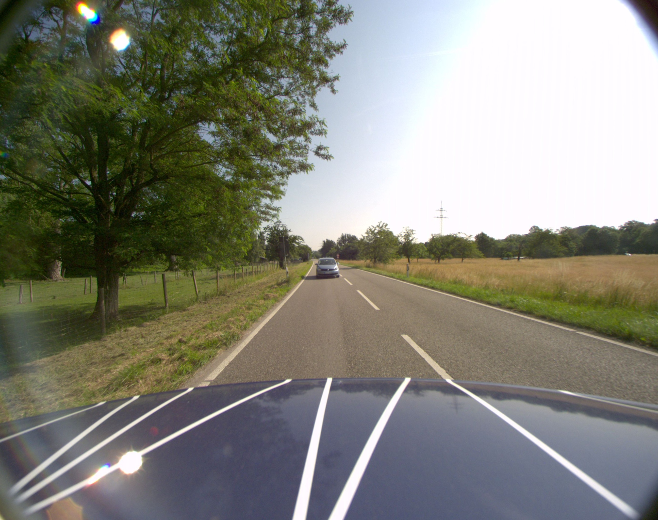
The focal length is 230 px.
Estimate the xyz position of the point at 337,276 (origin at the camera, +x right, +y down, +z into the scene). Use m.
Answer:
(0.60, 1.14, 18.63)

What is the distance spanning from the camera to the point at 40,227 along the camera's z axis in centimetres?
3159

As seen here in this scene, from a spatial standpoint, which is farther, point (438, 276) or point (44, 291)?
point (44, 291)

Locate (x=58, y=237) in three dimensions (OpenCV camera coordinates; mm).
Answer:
(-9532, -886, 8087)

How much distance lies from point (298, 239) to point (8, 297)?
28752 mm

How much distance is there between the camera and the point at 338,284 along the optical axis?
13734 mm

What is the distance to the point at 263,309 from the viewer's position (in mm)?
7384

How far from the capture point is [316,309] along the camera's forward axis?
300 inches

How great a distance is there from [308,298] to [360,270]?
1571cm

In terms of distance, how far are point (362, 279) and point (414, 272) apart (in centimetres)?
440

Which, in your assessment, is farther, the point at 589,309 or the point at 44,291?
the point at 44,291

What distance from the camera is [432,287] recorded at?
1048 centimetres

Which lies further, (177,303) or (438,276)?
(438,276)

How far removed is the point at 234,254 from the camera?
1072 cm

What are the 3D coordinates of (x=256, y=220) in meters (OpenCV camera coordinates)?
(-2.92, -1.64, 9.08)

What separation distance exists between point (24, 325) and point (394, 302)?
1570 cm

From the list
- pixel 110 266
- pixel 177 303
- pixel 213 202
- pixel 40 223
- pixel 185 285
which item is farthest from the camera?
pixel 40 223

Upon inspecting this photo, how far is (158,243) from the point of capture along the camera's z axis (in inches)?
278

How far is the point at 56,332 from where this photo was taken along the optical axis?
852 cm

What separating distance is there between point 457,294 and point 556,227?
97.5 m

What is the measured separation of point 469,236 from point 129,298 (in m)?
61.5

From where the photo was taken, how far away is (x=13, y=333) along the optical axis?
8996 mm

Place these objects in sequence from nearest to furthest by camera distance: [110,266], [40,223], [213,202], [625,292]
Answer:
[213,202]
[625,292]
[110,266]
[40,223]
